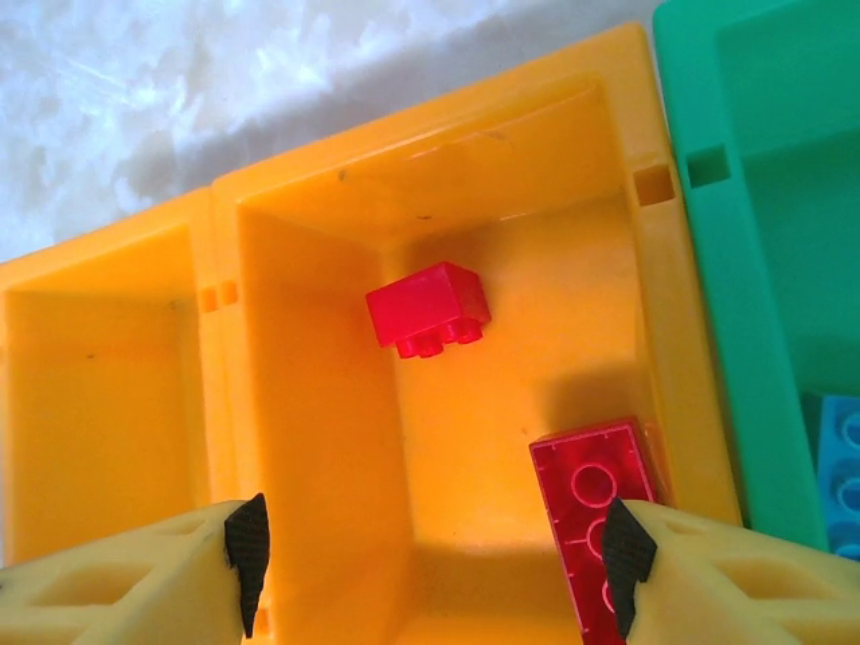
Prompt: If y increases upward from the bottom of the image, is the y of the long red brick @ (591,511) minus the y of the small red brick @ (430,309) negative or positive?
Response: negative

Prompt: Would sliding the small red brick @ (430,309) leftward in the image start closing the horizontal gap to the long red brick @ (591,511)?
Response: no

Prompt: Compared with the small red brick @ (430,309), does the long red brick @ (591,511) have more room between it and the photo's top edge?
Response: yes

